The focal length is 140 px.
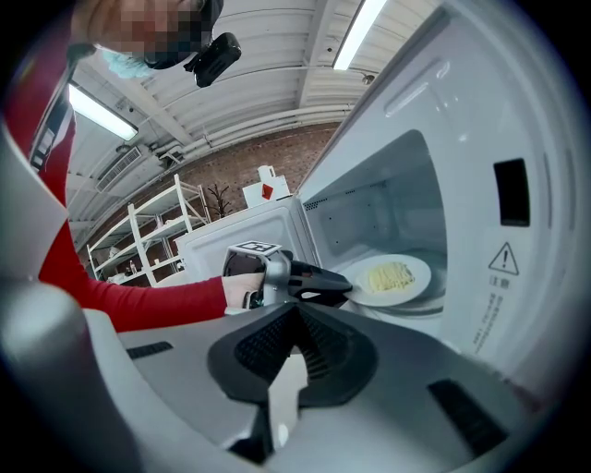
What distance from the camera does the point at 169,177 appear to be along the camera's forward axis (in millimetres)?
1805

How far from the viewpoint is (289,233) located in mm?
318

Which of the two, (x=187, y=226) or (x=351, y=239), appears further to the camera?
(x=187, y=226)

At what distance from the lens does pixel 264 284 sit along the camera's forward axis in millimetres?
144

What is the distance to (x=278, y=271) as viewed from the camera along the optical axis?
0.493 ft

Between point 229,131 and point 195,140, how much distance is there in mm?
719

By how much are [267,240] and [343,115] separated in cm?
261.1

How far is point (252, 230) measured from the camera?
0.307 meters

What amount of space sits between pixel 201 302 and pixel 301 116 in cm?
243.4

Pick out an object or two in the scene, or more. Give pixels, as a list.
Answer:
- plate (410, 281)

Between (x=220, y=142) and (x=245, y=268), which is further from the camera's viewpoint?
(x=220, y=142)

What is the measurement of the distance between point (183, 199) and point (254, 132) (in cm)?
137.4

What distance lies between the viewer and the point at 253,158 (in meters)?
1.974

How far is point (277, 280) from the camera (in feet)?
0.481

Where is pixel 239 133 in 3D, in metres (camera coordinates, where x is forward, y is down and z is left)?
(1.698, -1.401, 0.791)

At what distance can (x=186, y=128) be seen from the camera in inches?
57.60

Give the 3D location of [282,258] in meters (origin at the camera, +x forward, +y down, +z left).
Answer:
(0.169, 0.034, 0.015)

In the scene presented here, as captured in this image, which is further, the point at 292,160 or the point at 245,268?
the point at 292,160
